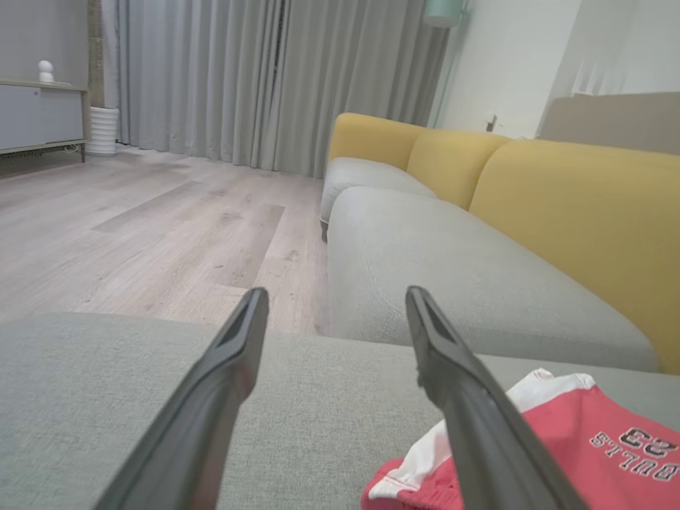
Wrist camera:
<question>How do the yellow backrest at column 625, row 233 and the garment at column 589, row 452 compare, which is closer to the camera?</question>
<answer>garment</answer>
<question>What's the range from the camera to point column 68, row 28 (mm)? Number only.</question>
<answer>2399</answer>
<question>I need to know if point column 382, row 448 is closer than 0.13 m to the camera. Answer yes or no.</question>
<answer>No</answer>
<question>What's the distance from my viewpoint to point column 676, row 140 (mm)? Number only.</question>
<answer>1017</answer>
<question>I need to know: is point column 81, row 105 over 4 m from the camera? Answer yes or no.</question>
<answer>No</answer>
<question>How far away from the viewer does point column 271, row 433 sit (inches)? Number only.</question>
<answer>10</answer>
